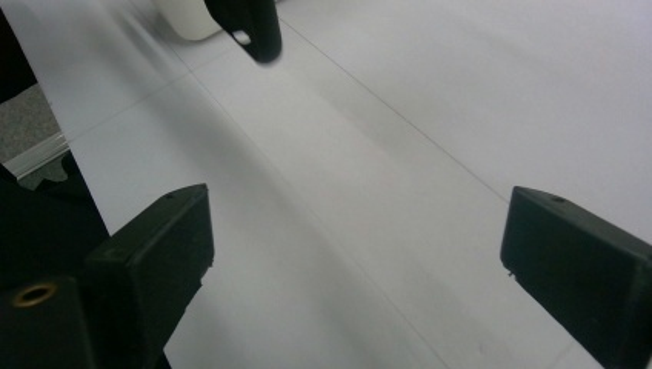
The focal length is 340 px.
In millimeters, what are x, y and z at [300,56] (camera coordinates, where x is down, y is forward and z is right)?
(-104, 272, -20)

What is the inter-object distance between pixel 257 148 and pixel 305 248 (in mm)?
81

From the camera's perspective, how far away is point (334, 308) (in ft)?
0.58

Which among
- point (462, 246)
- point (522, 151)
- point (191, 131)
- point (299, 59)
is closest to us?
point (462, 246)

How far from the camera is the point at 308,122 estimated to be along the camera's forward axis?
239 millimetres

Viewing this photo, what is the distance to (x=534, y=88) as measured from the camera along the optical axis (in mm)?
236

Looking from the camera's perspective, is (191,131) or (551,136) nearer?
(551,136)

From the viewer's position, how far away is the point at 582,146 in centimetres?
21.0

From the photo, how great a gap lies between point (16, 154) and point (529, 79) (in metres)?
1.49

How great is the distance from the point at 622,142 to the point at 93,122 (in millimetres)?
371

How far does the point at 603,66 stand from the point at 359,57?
0.18m

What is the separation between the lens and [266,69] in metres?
0.27

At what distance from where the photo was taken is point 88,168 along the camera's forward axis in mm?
237

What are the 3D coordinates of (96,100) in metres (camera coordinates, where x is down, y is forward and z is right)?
(-0.068, 0.269, -0.186)

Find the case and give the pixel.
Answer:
(251,26)

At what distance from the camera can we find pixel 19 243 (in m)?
0.22

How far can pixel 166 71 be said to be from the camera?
0.911 ft

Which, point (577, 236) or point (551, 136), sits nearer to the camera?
point (577, 236)
